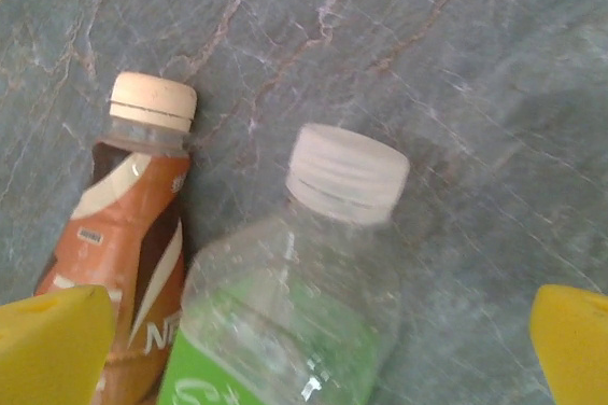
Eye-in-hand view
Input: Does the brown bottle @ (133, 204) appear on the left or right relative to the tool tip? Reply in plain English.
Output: Pretty sure it's left.
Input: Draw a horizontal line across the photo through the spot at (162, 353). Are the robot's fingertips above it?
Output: Yes.
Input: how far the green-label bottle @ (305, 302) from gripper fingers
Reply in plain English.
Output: Distance is 0.020 metres.
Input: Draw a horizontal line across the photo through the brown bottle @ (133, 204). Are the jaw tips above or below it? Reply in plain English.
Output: In the photo, the jaw tips are below the brown bottle @ (133, 204).
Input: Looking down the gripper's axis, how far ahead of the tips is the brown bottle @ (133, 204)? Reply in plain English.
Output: Close to 0.061 metres.
